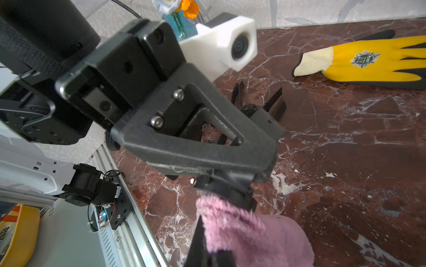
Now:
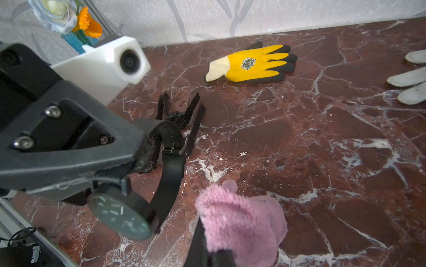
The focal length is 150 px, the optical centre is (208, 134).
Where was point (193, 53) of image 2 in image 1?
[282, 40]
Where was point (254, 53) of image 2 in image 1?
[379, 46]
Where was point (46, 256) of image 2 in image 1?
[123, 197]
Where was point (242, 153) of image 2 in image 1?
[329, 174]
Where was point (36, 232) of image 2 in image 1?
[120, 176]
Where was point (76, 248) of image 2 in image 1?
[143, 200]
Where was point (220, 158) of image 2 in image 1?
[296, 170]
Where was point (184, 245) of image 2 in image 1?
hidden
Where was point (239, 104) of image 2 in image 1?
[336, 111]
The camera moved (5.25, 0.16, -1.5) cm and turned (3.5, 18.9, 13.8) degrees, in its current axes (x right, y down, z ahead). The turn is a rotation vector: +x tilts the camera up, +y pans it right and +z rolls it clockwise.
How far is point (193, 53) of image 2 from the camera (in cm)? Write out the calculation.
Match in image 1: (282, 40)
Lens distortion: small, but non-square pixels can throw off triangulation
Depth by eye ≈ 56.0 cm
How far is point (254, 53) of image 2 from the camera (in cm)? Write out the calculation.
Match in image 1: (379, 46)
Lens distortion: small, but non-square pixels can throw off triangulation
Depth by eye ≈ 41.8 cm
